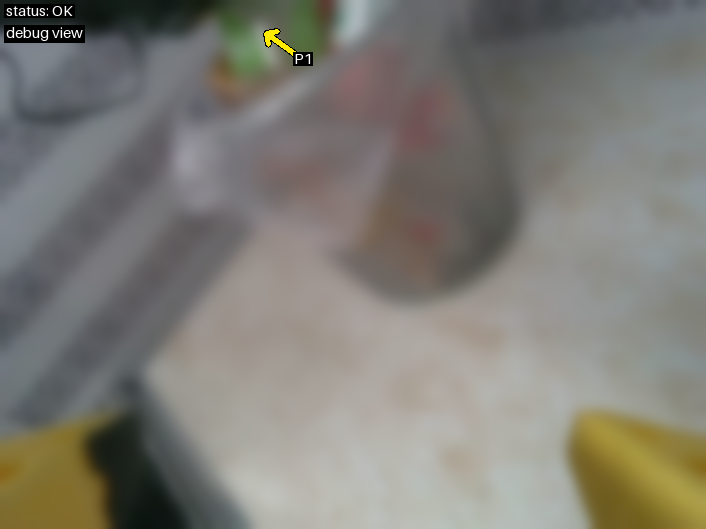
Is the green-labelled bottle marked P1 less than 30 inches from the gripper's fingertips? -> Yes.
